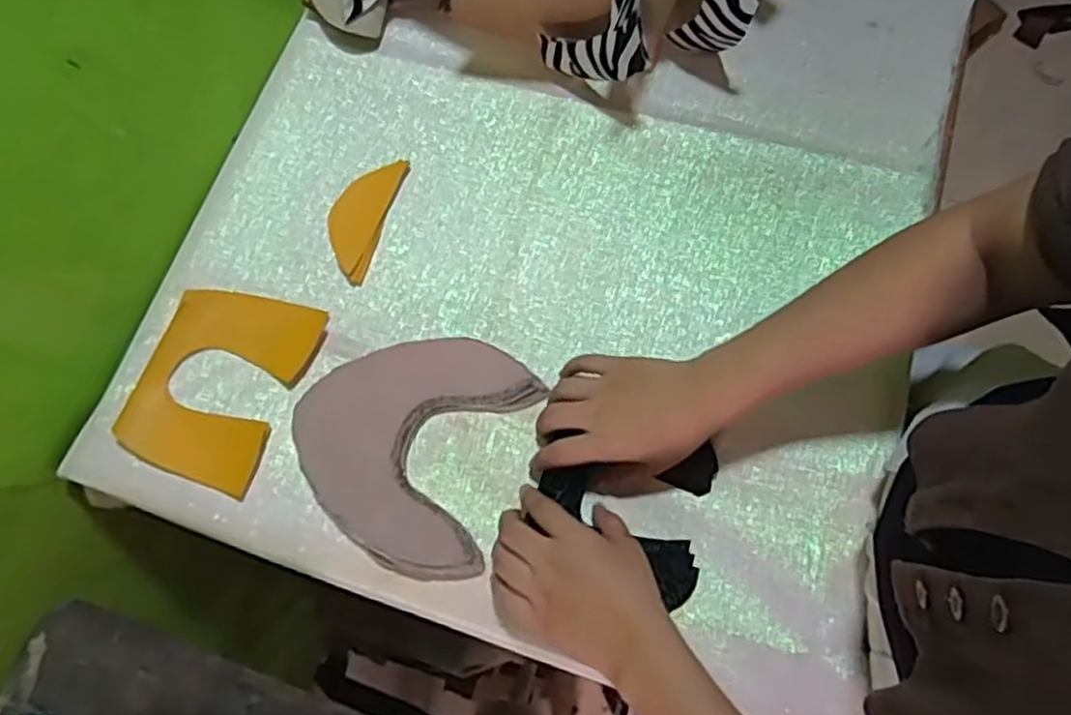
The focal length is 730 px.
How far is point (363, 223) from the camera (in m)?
0.623
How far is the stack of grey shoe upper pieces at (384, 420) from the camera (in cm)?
55.1
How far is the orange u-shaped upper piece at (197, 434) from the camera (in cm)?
57.2
